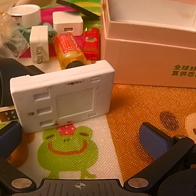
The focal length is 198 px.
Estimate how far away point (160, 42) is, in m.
0.176
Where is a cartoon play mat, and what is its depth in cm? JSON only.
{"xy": [73, 146], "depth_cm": 14.8}
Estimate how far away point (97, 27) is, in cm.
32.5
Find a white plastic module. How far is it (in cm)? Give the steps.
Position in the image: (63, 96)
Edges: (15, 107), (112, 87)
Size in pixels = sqrt((112 - 15)^2 + (107 - 87)^2) = 99 px
Actual size: about 7.6 cm
Distance = focal length * actual size / size in pixels = 198 * 7.6 / 99 = 15.2 cm
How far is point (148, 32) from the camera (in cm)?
17.1
